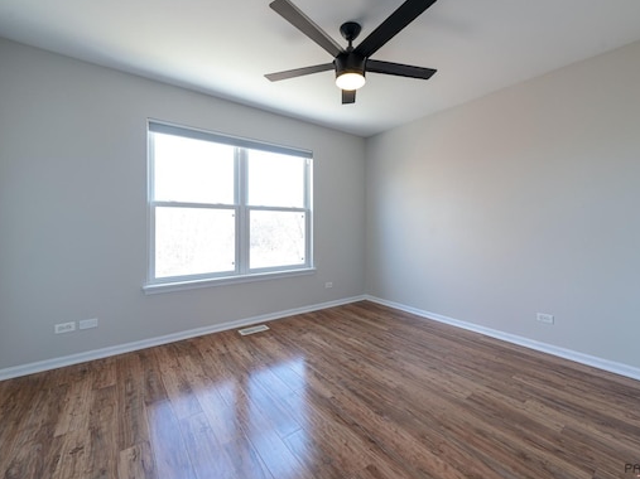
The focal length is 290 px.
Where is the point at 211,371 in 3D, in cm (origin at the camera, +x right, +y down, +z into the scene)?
(-93, 115, 261)

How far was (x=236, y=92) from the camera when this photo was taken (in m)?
3.31

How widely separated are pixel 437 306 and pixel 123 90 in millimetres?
4353

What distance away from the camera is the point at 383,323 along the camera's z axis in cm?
370

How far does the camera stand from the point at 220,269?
3.63m

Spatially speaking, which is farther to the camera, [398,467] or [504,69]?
[504,69]

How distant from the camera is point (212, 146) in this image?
3537 millimetres

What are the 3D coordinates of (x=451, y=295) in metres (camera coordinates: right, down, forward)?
(1.73, 0.73, 3.59)

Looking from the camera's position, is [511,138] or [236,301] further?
[236,301]

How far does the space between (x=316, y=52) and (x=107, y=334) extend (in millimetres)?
3279

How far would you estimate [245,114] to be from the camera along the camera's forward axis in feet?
12.0

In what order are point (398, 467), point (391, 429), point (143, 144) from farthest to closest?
point (143, 144) → point (391, 429) → point (398, 467)

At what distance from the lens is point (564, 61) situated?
241 centimetres

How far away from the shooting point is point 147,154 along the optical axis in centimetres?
310

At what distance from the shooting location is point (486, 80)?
2.80 m

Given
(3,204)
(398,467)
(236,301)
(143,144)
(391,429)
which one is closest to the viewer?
(398,467)

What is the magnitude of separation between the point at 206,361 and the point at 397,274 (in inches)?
111

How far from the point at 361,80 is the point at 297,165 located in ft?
7.55

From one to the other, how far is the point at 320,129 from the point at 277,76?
2.16 metres

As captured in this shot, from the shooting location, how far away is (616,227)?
2257 mm

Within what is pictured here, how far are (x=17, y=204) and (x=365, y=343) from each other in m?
3.37

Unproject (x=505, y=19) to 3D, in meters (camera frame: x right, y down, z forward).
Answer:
(1.38, -1.62, 1.96)

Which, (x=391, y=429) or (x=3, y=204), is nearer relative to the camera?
(x=391, y=429)
